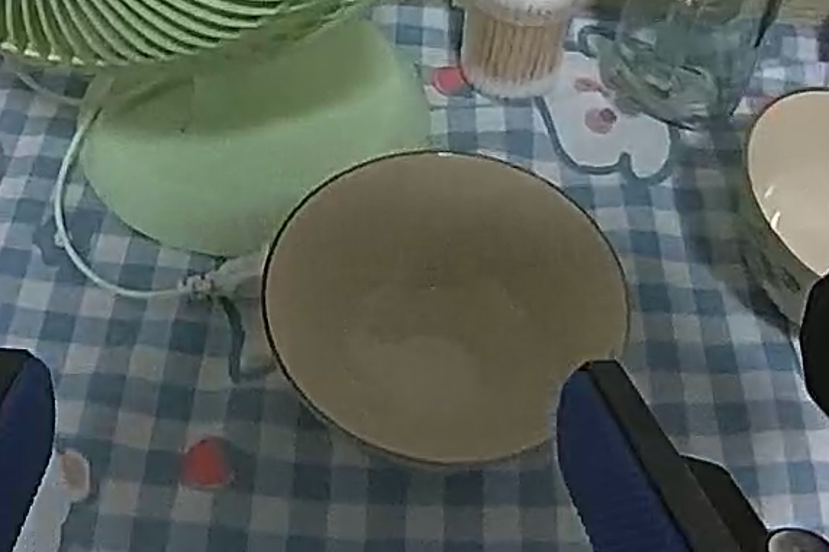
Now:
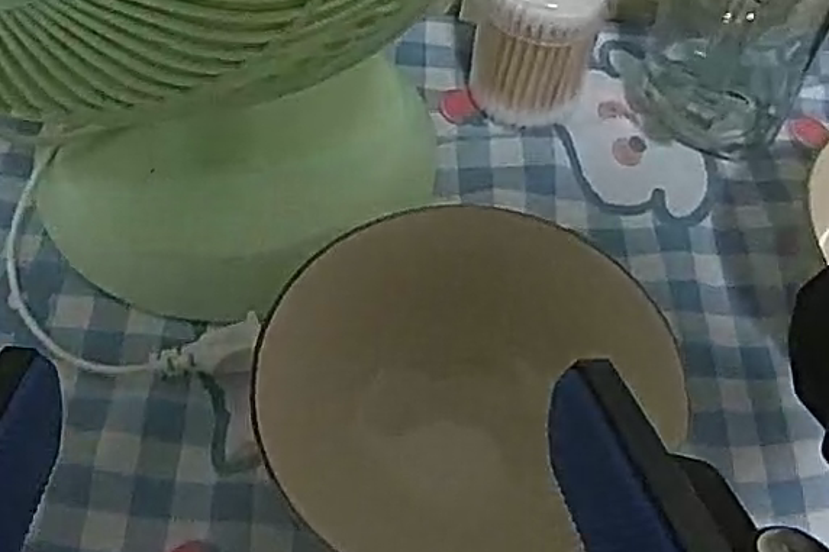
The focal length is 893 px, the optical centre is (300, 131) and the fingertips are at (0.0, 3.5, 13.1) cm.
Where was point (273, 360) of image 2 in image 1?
[279, 281]
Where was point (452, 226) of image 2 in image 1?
[437, 170]
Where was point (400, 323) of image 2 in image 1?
[391, 251]
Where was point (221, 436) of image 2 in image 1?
[236, 350]
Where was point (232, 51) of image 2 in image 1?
[251, 8]
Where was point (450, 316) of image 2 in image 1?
[432, 246]
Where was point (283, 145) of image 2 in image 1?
[294, 104]
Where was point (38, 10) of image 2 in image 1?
out of view
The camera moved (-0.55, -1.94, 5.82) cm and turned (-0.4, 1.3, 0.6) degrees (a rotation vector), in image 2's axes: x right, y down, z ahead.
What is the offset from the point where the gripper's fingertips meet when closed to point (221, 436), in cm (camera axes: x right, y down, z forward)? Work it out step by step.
Same point in image 1: (236, 350)
Lens distortion: too large to triangulate
Depth ≈ 30.1 cm
Right of the camera ≈ -2.8 cm
Down from the camera ≈ 10.8 cm
From the fingertips = (right, down, depth) − fingertips = (-2.8, 10.8, 30.1) − (0.0, 3.5, 13.1) = (-2.8, 7.3, 17.0) cm
Would the fingertips close on that exact spot? no
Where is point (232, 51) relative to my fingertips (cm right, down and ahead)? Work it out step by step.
Same point in image 1: (251, 8)
Lens distortion: small
With the camera's turn undone = (251, 8) rotated by (0.4, -1.3, -0.6) degrees = (229, 2)
Disparity in y = 2 − 51 = -49 px
Pixels from centre = 2 − 131 = -129 px
Depth = (focal length × move down − pixels from centre × move ahead) / disparity = (893 × (-1.94) − (-129) × 5.82) / (-49) = (-1732.42 − (-750.78)) / (-49) = -981.64 / (-49) = 20.0 cm
Right of the camera = (x − centre x) × depth / focal length = (232 − 300) × 20.0 / 893 = -1.5 cm
Down from the camera = (y − centre y) × depth / focal length = (51 − 131) × 20.0 / 893 = -1.8 cm
From the fingertips = (right, down, depth) − fingertips = (-1.5, -1.8, 20.0) − (0.0, 3.5, 13.1) = (-1.5, -5.3, 6.9) cm
Would the fingertips close on that exact spot? no
